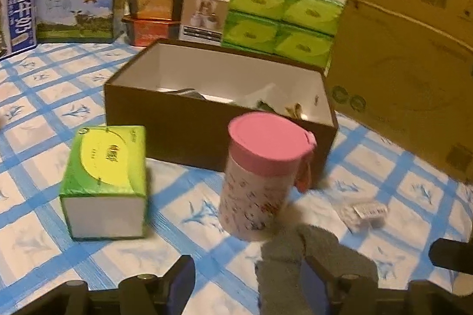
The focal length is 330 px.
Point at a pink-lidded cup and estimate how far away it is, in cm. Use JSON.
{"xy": [270, 151], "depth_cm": 33.5}
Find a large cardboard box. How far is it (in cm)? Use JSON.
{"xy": [430, 51], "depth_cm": 52.9}
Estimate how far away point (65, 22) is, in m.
0.789
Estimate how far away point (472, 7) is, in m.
0.429
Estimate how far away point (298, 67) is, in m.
0.617
